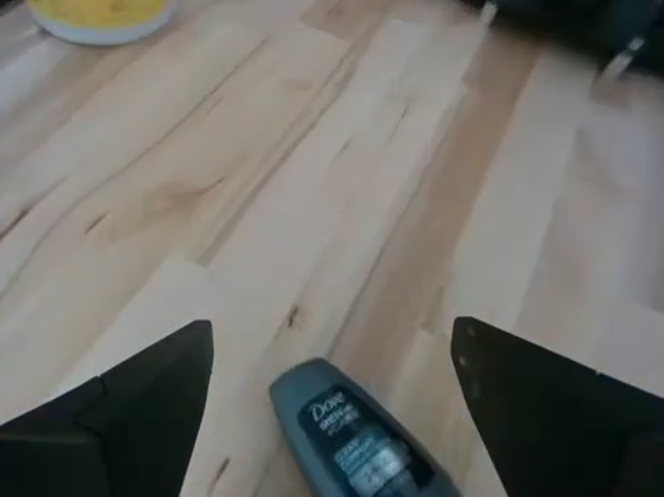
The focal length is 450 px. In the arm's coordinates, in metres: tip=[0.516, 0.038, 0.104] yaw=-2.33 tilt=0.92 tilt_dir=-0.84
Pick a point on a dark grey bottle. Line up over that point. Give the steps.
Dark grey bottle: at (345, 435)
Where the gripper would land: (303, 411)
Error right in the image ≈ 0.015 m
Error up in the image ≈ -0.010 m
Image right, in the arm's axes = (cos(yaw), sin(yaw)) = (cos(-2.33), sin(-2.33)) = (-0.688, -0.725)
Image up, in the arm's axes = (-sin(yaw), cos(yaw)) = (0.725, -0.688)
Move = error right * image right + error up * image up = 0.015 * (-0.688, -0.725) + (-0.010) * (0.725, -0.688) = (-0.018, -0.004) m
Target = tip + move = (0.516, 0.038) + (-0.018, -0.004) = (0.498, 0.034) m
Length of the move = sqrt((-0.018)^2 + (-0.004)^2) = 0.018 m
Lined up already (within 0.02 m)? 0.018 < 0.02, so yes
